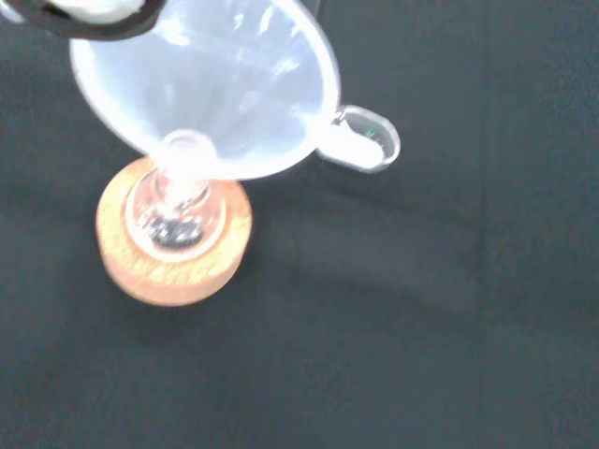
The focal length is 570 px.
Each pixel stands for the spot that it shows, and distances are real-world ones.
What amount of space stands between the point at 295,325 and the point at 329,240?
59 millimetres

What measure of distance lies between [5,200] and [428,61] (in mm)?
308

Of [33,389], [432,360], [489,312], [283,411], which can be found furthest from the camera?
[489,312]

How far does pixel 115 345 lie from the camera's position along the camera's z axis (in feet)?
0.97

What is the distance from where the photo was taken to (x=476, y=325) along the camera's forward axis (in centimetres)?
35.0

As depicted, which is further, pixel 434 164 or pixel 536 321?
pixel 434 164

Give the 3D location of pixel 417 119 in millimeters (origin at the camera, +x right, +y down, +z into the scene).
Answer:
(83, -76, 412)

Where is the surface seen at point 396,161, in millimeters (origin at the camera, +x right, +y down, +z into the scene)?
(64, -44, 390)

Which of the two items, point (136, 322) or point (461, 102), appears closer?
point (136, 322)

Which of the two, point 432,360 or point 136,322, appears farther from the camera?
point 432,360

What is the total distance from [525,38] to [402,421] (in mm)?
335

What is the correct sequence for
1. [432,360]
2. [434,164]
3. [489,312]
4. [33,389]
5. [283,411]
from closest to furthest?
[33,389] < [283,411] < [432,360] < [489,312] < [434,164]

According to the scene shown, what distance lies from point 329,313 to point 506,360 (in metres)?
0.11

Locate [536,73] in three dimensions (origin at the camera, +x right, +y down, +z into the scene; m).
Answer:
(0.188, -0.122, 0.462)

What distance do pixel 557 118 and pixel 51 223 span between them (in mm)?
368

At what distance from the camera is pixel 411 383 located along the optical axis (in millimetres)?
324

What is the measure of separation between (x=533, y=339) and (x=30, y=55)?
1.172 feet

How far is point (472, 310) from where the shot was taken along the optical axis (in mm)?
354

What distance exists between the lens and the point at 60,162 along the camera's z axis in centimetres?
33.2

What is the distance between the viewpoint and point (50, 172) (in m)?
0.33

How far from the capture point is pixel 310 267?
1.117 ft

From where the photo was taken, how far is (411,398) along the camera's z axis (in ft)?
1.05

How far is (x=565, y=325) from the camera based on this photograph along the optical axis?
36.6 centimetres
